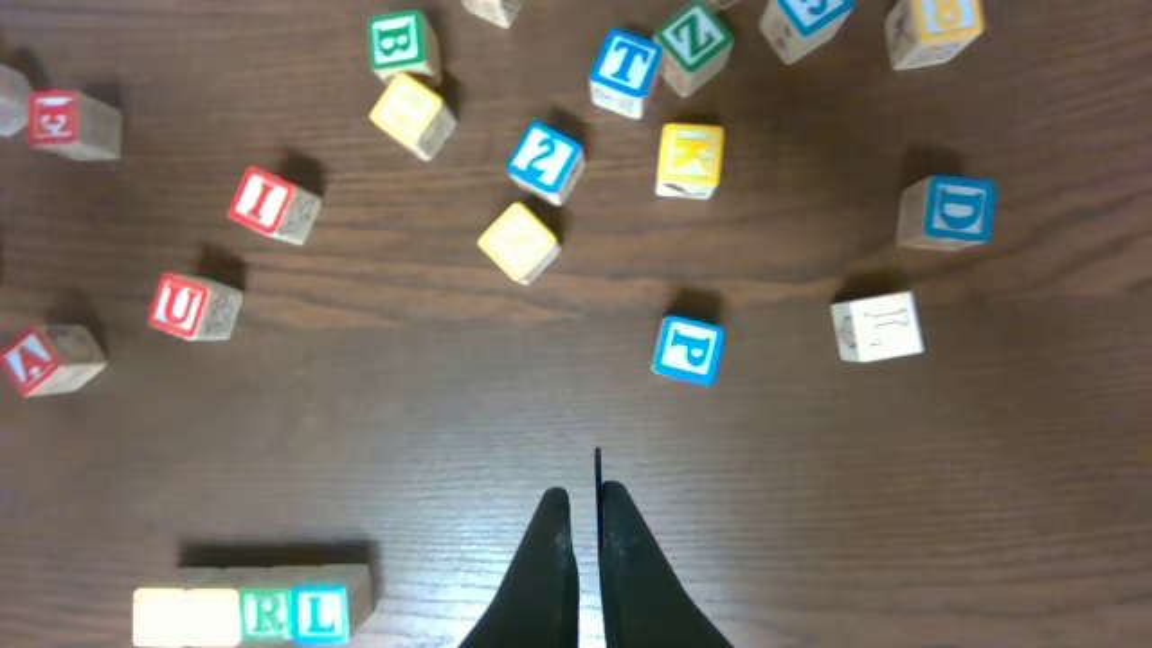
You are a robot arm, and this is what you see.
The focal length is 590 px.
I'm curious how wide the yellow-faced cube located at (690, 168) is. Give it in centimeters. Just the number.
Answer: 3.1
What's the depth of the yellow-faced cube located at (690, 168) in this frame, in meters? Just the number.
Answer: 0.295
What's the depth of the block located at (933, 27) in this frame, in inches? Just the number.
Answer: 11.3
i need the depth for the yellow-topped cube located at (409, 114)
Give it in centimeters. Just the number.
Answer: 30.9
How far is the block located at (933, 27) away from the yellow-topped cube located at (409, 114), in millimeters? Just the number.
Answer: 270
